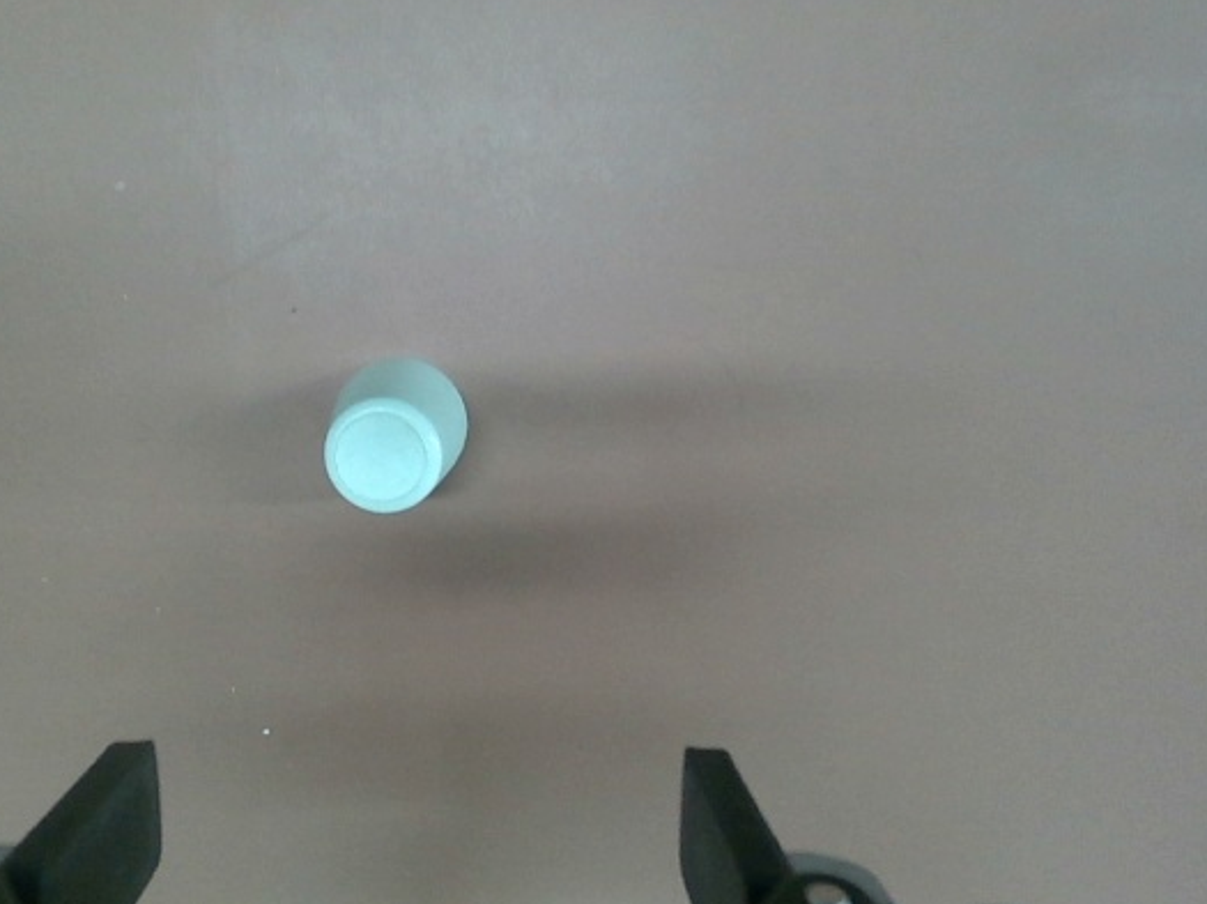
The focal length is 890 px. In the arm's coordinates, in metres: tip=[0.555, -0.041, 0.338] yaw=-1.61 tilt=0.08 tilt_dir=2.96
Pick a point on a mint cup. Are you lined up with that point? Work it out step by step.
Mint cup: at (394, 440)
Where the gripper would land: (469, 435)
Gap right in the picture: about -0.034 m
Gap up in the picture: about 0.011 m
Picture right, in the arm's axes = (cos(yaw), sin(yaw)) = (cos(-1.61), sin(-1.61)) = (-0.039, -0.999)
Picture up, in the arm's axes = (-sin(yaw), cos(yaw)) = (0.999, -0.039)
Move = gap right * picture right + gap up * picture up = -0.034 * (-0.039, -0.999) + 0.011 * (0.999, -0.039) = (0.012, 0.034) m
Target = tip + move = (0.555, -0.041) + (0.012, 0.034) = (0.567, -0.007) m
Distance to move = sqrt(0.012^2 + 0.034^2) = 0.036 m
Lined up (within 0.02 m)? 0.036 >= 0.02, so no
